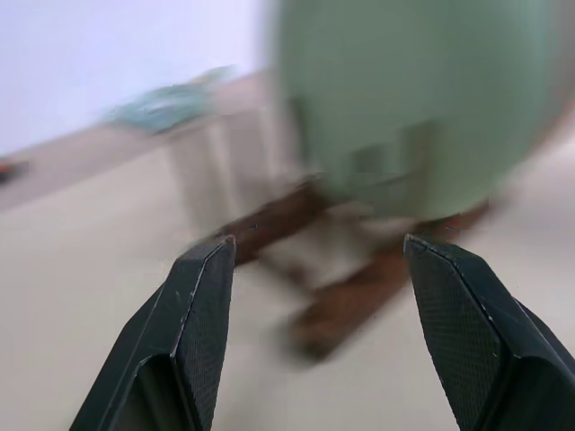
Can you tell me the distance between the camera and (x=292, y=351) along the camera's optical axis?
0.18 m

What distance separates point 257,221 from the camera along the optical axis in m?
0.25

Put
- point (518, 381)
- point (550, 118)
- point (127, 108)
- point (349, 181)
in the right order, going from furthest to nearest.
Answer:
1. point (127, 108)
2. point (349, 181)
3. point (550, 118)
4. point (518, 381)

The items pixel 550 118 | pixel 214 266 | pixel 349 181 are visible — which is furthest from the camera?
pixel 349 181

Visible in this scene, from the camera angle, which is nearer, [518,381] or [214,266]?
[518,381]

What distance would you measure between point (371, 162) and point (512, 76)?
8.1 centimetres

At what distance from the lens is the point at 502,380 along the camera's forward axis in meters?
0.06

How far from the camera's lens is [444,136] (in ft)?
0.56

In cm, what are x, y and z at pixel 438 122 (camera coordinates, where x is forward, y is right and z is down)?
(16.8, 7.2, -4.5)

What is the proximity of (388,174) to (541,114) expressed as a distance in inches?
2.96

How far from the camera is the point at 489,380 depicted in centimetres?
6.2

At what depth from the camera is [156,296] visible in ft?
0.23

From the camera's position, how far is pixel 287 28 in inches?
8.57

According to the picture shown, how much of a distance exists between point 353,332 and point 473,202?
9.7 cm

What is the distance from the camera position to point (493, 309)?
2.54 inches

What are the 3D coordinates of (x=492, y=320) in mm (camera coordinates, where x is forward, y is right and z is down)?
(62, 37, 18)

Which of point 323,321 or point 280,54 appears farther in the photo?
point 280,54

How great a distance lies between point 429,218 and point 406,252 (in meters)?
0.11

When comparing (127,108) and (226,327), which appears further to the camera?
(127,108)

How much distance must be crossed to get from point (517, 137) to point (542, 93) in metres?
0.02

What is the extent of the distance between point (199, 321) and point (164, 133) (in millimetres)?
460

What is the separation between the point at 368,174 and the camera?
0.21 m

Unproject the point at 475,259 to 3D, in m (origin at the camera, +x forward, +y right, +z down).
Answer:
(0.076, 0.041, 0.009)
